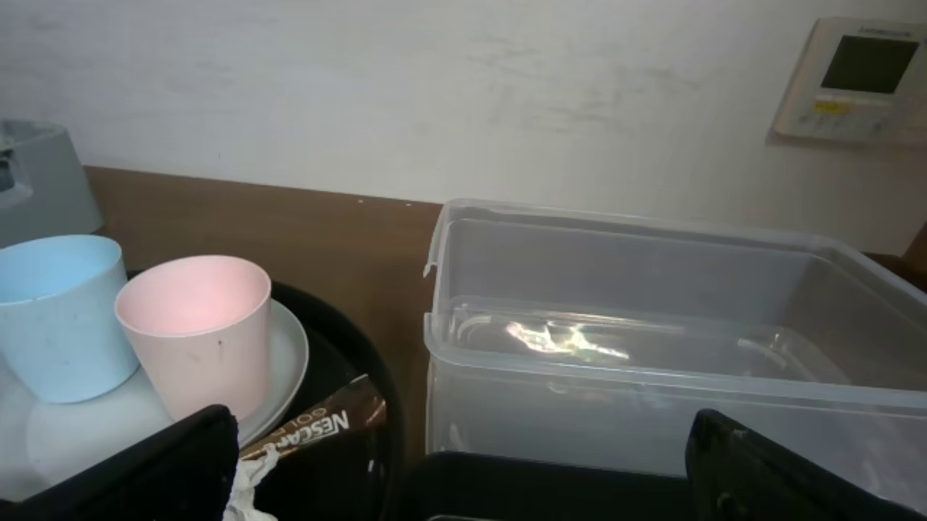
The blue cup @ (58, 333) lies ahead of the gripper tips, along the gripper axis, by 14.2 cm.
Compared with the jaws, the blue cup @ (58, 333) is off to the left.
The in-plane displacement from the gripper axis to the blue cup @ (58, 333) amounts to 22.1 cm to the left and 7.2 cm down.
